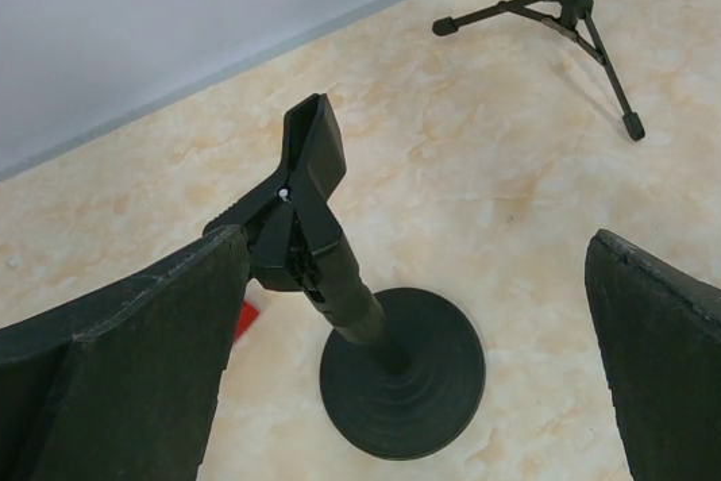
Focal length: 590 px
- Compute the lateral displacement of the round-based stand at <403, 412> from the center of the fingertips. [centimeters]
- left: 0.5 cm
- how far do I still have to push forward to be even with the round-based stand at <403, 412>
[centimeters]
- 3.6 cm
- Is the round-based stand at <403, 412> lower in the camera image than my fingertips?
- yes
